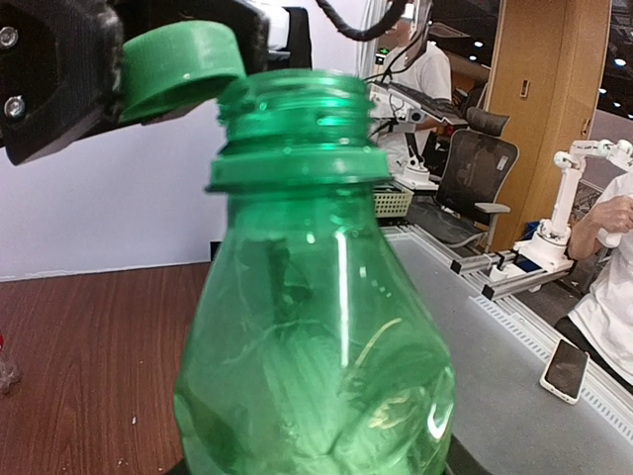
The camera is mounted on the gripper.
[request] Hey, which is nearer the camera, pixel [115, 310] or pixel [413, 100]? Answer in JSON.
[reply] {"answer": "pixel [115, 310]"}
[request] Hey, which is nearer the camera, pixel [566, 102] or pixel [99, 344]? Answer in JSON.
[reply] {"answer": "pixel [99, 344]"}
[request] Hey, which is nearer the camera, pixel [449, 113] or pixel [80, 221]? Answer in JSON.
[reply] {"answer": "pixel [80, 221]"}
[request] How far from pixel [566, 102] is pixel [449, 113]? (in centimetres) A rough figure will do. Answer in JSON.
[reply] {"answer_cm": 198}
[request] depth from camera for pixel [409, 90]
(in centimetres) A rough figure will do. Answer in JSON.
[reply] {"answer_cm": 66}
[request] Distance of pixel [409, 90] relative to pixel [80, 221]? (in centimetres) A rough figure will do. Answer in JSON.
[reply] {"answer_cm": 75}
